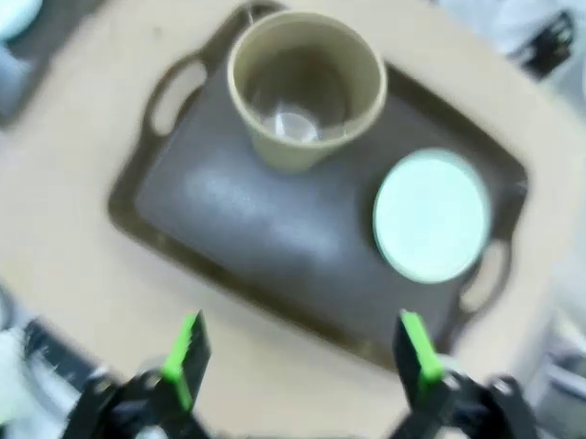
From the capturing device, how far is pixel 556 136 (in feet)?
1.081

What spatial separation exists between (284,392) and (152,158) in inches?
10.93

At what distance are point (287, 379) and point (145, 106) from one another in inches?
12.75

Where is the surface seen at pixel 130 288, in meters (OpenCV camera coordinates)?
(-0.171, 0.071, 0.332)

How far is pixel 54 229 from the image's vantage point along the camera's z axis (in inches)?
13.17

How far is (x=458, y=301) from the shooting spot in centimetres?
32.3

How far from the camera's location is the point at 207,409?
1.075 ft

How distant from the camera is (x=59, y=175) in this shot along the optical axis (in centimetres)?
33.5

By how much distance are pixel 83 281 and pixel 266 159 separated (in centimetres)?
24.2

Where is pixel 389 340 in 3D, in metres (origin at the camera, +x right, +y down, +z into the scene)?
(0.096, 0.120, 0.323)

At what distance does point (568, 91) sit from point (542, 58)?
215 mm

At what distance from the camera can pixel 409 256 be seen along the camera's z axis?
29.6 centimetres

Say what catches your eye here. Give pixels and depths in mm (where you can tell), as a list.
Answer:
- mint green bowl (433, 215): 297 mm
- brown cup (304, 88)

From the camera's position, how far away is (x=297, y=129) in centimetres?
32.5

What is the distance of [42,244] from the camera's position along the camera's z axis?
0.334m
